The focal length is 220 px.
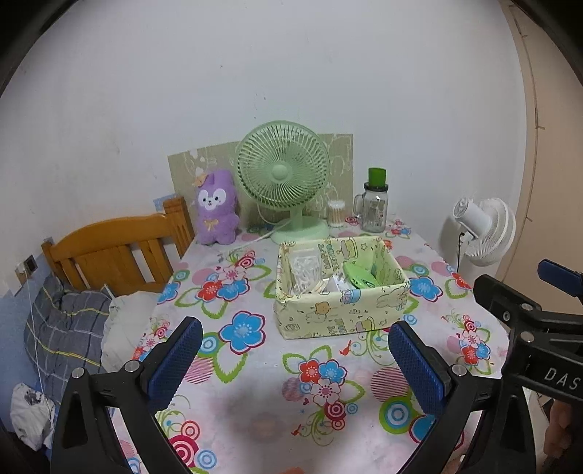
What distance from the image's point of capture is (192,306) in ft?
1.40

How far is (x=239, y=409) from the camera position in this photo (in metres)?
0.24

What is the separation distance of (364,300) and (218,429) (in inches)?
10.58

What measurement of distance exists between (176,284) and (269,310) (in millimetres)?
256

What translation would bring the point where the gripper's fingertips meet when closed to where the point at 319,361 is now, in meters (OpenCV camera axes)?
(0.039, 0.124, 0.176)

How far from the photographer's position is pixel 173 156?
0.59 metres

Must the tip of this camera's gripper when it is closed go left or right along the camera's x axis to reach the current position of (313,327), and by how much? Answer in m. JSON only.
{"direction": "right", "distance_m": 0.029}

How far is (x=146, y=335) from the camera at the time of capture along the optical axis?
0.35 metres

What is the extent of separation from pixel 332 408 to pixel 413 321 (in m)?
0.21

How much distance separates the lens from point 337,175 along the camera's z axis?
0.69m

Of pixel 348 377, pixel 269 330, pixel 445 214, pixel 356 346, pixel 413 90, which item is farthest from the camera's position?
pixel 445 214

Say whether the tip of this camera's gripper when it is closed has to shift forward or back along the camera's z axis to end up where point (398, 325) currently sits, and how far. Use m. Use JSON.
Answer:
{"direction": "back", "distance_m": 0.029}

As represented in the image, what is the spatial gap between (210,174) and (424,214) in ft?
2.64

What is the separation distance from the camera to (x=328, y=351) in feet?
1.05

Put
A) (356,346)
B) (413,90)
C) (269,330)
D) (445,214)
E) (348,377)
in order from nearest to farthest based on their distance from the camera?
(348,377)
(356,346)
(269,330)
(413,90)
(445,214)

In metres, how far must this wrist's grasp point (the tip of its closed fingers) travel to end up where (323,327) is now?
0.21

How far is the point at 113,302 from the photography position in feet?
1.84

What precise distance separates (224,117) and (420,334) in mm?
729

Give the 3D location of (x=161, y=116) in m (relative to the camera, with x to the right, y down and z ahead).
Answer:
(-0.417, -0.436, 0.516)

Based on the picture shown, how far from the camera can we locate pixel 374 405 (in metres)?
0.23

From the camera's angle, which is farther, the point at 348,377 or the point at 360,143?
the point at 360,143

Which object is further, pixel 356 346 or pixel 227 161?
pixel 227 161

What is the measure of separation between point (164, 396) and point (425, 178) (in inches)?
35.94

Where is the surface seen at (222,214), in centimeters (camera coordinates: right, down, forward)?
(-20.6, -11.7, 61.4)

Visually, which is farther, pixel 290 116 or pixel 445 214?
pixel 445 214

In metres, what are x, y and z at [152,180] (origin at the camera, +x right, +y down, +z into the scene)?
(-0.478, -0.251, 0.619)

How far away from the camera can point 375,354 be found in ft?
1.00
